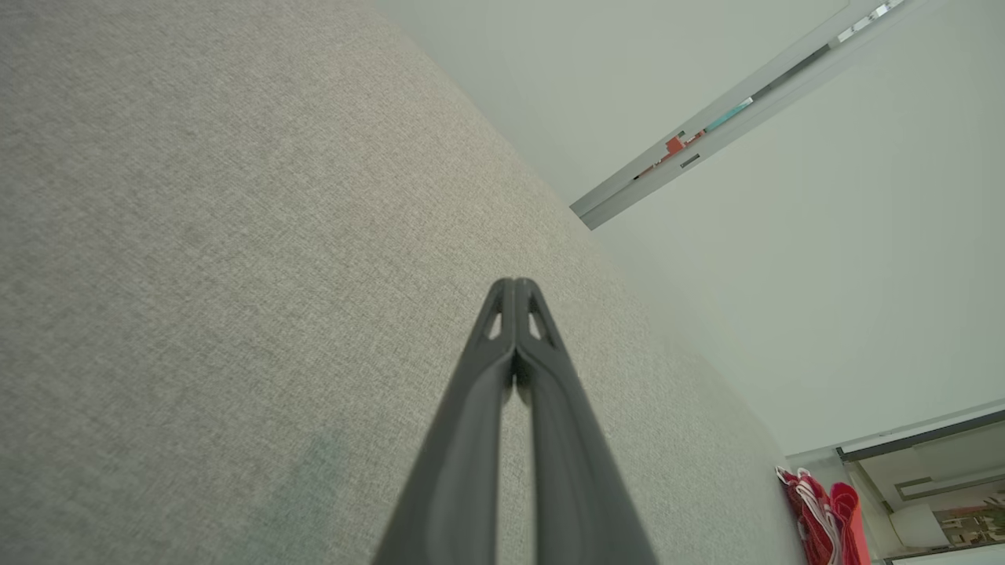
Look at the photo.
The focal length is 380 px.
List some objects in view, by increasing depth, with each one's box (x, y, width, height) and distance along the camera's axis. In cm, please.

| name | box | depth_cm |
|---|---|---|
| red fabric bag | [776, 467, 94, 98] | 44.1 |
| white sliding door | [377, 0, 500, 204] | 66.4 |
| white sliding door | [594, 0, 411, 454] | 73.9 |

